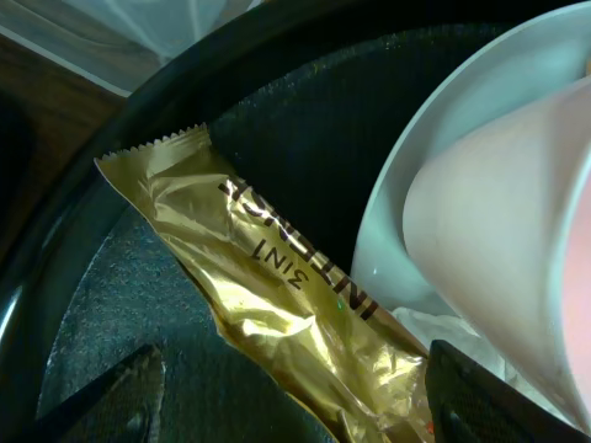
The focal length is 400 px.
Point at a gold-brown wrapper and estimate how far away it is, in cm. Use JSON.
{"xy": [299, 319], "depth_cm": 11.0}
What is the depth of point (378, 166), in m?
0.142
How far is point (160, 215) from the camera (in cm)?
10.9
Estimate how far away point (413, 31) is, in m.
0.138
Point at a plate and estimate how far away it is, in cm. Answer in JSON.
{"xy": [528, 63], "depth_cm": 13.5}
